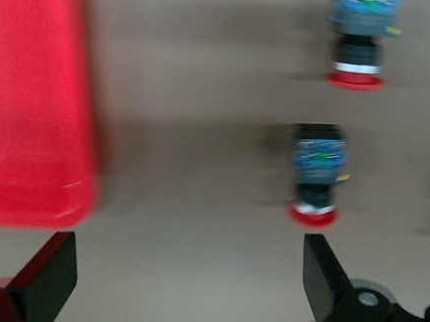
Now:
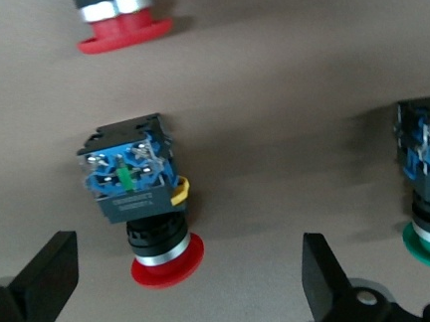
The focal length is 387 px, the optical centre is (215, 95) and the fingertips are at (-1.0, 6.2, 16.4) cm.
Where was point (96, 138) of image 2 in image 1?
[306, 130]
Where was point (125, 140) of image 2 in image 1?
[331, 137]
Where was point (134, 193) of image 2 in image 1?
[320, 168]
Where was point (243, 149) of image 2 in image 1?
[377, 159]
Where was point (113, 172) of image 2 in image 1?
[315, 153]
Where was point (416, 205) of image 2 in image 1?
out of view
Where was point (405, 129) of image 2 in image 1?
out of view
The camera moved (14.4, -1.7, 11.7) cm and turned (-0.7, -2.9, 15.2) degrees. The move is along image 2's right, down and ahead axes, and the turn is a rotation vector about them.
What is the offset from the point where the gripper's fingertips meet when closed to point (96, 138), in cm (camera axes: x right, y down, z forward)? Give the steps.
Match in image 1: (306, 130)
Lens distortion: small
With the camera's turn undone = (306, 130) rotated by (0.7, 2.9, -15.2) degrees = (332, 98)
Shift in x = 332 − 96 = 236 px
Pixels from centre = 332 − 215 = 117 px
Depth = (focal length × move right − pixels from centre × move ahead) / shift = (387 × 14.4 − 117 × 11.7) / 236 = (5572.8 − 1368.9) / 236 = 4203.9 / 236 = 17.8 cm
Right of the camera = (x − centre x) × depth / focal length = (96 − 215) × 17.8 / 387 = -5.5 cm
Down from the camera = (y − centre y) × depth / focal length = (138 − 95) × 17.8 / 387 = 2.0 cm
Offset = (right, down, depth) − fingertips = (-5.5, 2.0, 17.8) − (-1.0, 6.2, 16.4) = (-4.5, -4.2, 1.4) cm
Between the fingers? no
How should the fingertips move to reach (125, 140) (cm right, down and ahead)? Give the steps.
Match in image 1: (331, 137)
Lens distortion: small
With the camera's turn undone = (331, 137) rotated by (0.7, 2.9, -15.2) degrees = (359, 98)
Shift in x = 359 − 125 = 234 px
Pixels from centre = 359 − 215 = 144 px
Depth = (focal length × move right − pixels from centre × move ahead) / shift = (387 × 14.4 − 144 × 11.7) / 234 = (5572.8 − 1684.8) / 234 = 3888 / 234 = 16.6 cm
Right of the camera = (x − centre x) × depth / focal length = (125 − 215) × 16.6 / 387 = -3.9 cm
Down from the camera = (y − centre y) × depth / focal length = (140 − 95) × 16.6 / 387 = 1.9 cm
Offset = (right, down, depth) − fingertips = (-3.9, 1.9, 16.6) − (-1.0, 6.2, 16.4) = (-2.9, -4.3, 0.2) cm
Between the fingers? no
